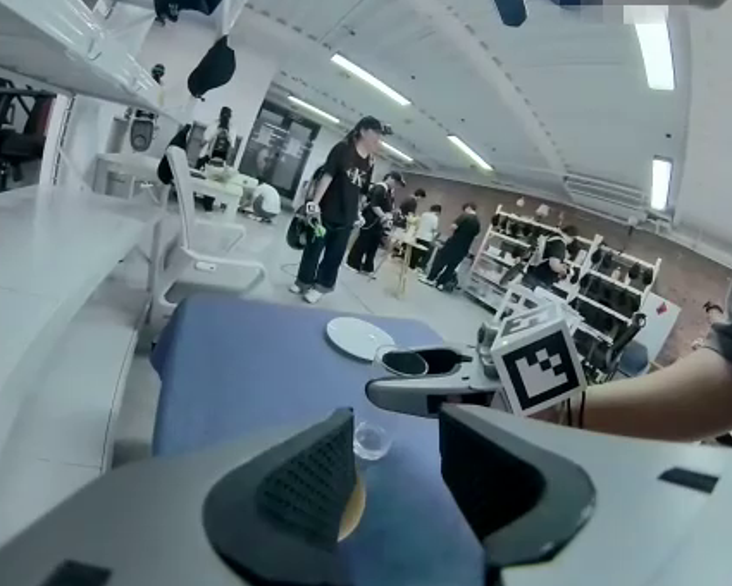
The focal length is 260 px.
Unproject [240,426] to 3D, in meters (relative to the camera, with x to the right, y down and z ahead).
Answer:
(-0.142, 0.150, 0.265)

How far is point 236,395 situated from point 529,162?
5.143m

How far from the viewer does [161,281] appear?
2.669ft

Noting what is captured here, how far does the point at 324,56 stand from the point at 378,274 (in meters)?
3.383

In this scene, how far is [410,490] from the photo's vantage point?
0.852 ft

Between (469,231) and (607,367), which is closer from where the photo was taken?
(607,367)

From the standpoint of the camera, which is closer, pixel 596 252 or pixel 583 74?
pixel 583 74

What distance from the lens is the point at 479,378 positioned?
20.8 centimetres

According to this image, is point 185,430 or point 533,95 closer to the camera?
point 185,430

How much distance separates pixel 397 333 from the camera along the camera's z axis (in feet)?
2.102

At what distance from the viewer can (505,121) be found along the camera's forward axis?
2.900 m

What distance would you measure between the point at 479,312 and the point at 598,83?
3550 millimetres

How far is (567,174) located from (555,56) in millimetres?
2409

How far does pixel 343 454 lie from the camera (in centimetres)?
10.0

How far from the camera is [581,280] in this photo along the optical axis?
10.407 ft

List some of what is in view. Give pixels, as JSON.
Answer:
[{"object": "bowl", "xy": [348, 511]}]

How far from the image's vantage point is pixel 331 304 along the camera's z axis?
234.8 centimetres

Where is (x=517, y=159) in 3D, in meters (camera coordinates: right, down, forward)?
(2.685, -2.388, 3.835)
